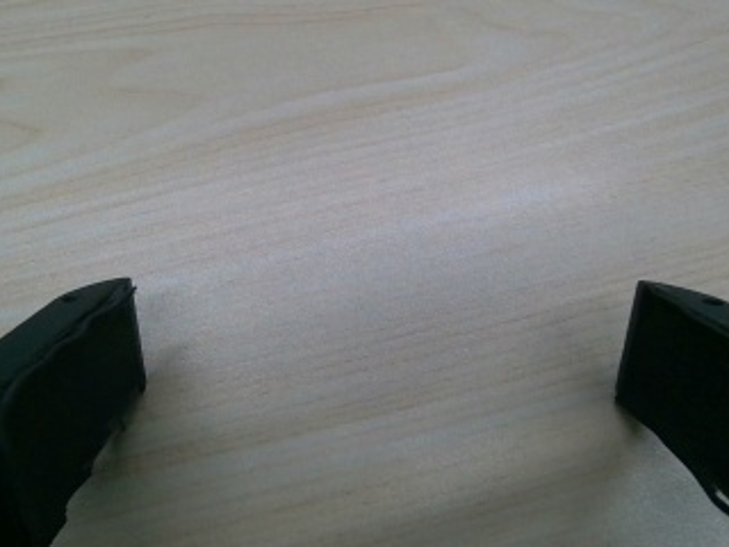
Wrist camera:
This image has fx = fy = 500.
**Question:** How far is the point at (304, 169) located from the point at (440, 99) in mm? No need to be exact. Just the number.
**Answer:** 43

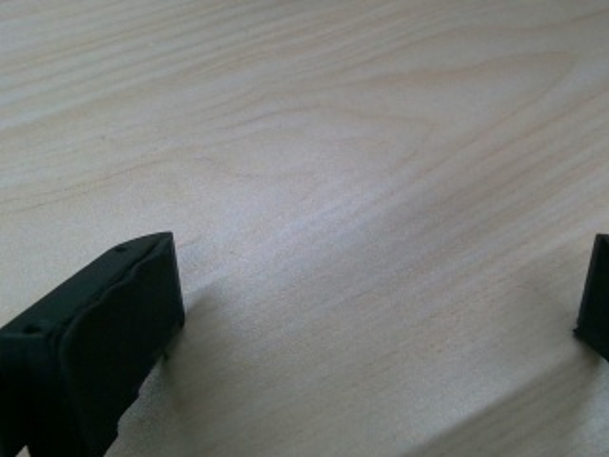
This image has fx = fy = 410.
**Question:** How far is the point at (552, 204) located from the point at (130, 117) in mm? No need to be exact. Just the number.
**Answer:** 125

